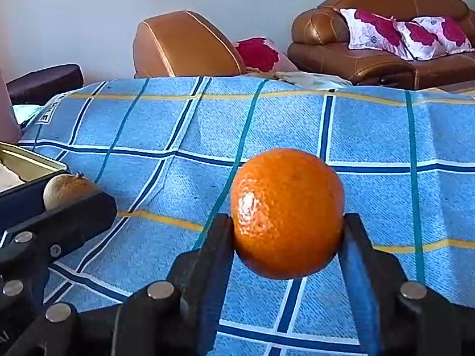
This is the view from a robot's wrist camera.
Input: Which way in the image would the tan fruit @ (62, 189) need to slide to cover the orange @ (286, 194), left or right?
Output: right
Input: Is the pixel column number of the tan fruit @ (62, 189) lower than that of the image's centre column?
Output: yes
